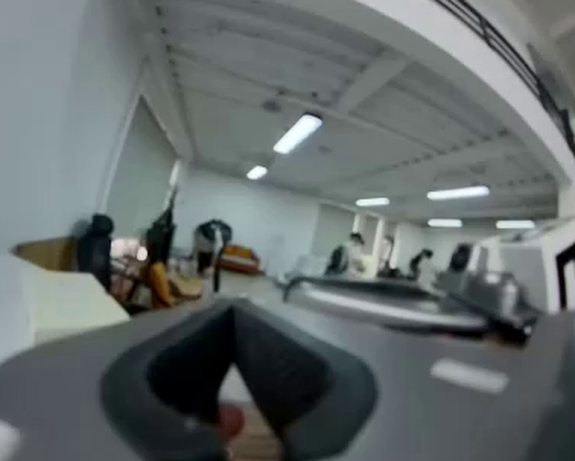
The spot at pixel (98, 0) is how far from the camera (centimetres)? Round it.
58
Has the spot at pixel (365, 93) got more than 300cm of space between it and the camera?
no
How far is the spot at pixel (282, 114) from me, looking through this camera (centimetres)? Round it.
274
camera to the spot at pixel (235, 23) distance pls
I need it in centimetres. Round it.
127
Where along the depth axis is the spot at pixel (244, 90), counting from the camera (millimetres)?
2243
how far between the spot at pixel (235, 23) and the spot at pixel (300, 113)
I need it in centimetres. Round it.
146
